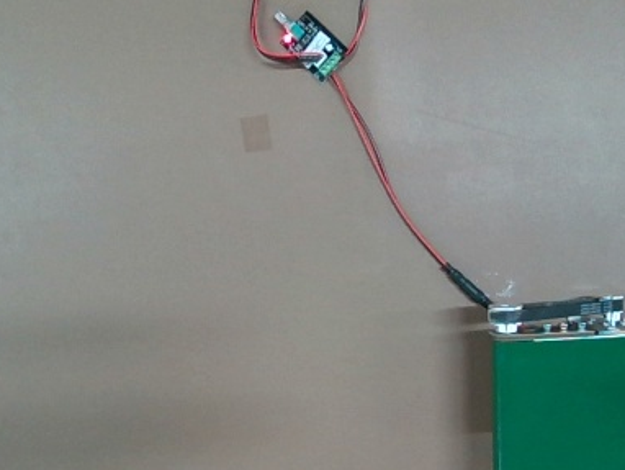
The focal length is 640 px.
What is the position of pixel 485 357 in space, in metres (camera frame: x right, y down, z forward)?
(0.156, 0.111, 0.562)

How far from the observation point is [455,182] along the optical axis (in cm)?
55.7

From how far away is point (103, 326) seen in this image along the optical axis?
563 millimetres

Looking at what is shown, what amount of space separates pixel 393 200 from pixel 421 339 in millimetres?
127

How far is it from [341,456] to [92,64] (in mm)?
405

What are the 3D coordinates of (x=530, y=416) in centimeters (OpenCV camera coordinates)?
(17.7, 14.7, 49.5)

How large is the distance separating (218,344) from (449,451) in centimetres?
23.3

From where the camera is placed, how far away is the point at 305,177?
1.831 feet

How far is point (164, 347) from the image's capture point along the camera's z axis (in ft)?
1.848

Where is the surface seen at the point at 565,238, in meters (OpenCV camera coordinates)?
(0.225, 0.003, 0.558)

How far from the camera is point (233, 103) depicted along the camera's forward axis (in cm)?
55.7

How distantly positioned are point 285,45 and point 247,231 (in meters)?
0.160

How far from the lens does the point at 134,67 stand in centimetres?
55.7

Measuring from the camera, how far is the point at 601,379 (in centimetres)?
49.3

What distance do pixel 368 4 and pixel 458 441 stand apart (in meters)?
0.393

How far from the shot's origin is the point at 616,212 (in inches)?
21.93

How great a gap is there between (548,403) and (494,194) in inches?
7.29

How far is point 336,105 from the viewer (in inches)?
21.88
